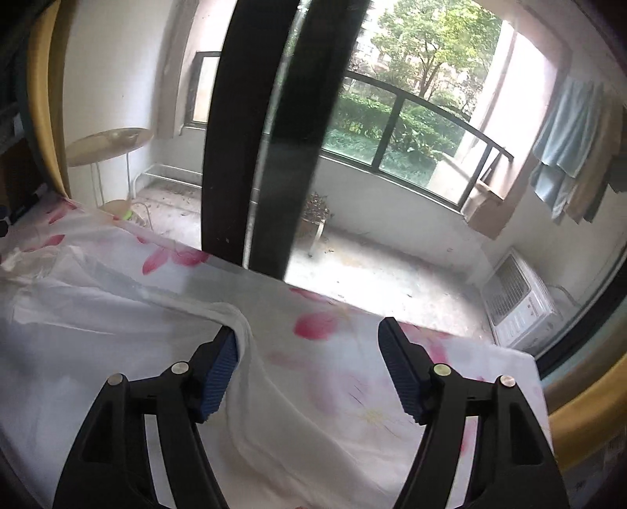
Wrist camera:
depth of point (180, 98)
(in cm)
125.8
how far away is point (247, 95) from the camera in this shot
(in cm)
20.0
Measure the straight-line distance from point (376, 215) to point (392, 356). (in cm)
163.2
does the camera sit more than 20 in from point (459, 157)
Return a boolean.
True
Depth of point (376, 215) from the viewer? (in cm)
163.4
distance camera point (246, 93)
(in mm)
199
